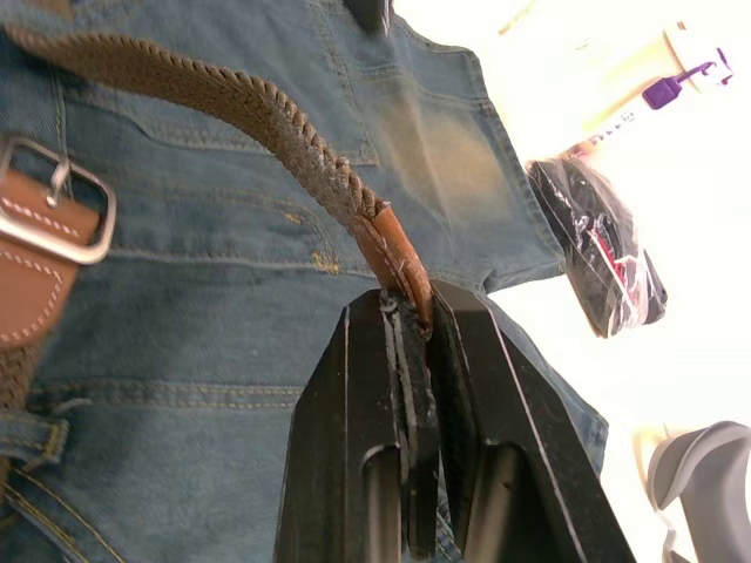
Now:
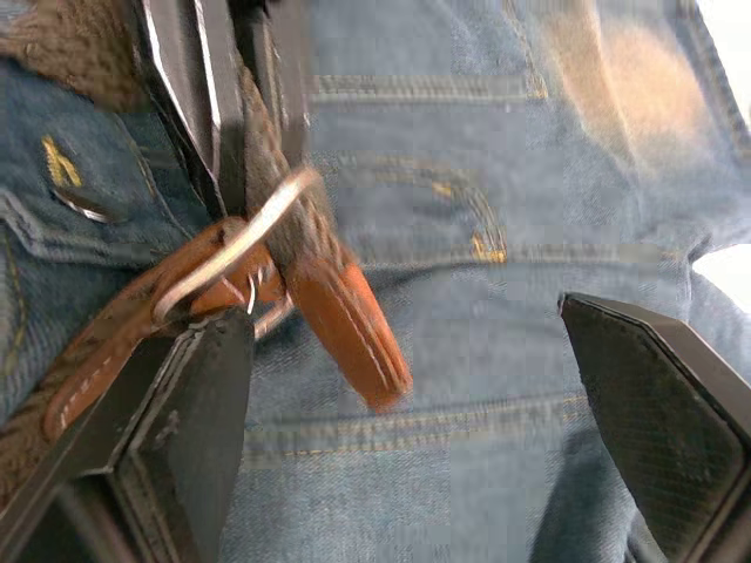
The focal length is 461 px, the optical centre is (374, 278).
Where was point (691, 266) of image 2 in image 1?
[487, 293]
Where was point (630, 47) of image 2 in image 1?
[445, 135]
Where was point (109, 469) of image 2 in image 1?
on the gripper
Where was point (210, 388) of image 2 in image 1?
on the gripper
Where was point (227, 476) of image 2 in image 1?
on the gripper
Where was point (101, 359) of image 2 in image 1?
out of view
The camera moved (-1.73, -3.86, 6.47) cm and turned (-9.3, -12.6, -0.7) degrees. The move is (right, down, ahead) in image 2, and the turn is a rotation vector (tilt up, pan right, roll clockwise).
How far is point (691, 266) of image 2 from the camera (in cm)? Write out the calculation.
In image 1: (487, 293)
Lens distortion: small
With the camera's turn undone = (487, 293) rotated by (9.3, 12.6, 0.7) degrees = (604, 218)
Parallax in x = 604 − 691 = -87 px
Pixels from centre = 604 − 374 = 230 px
Depth = (focal length × move right − pixels from centre × move ahead) / parallax = (461 × (-1.73) − 230 × 6.47) / (-87) = (-797.53 − 1488.1) / (-87) = -2285.63 / (-87) = 26.3 cm
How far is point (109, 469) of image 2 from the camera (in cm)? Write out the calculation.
In image 1: it moves with the camera, so can't triangulate
Estimated depth ≈ 5.5 cm
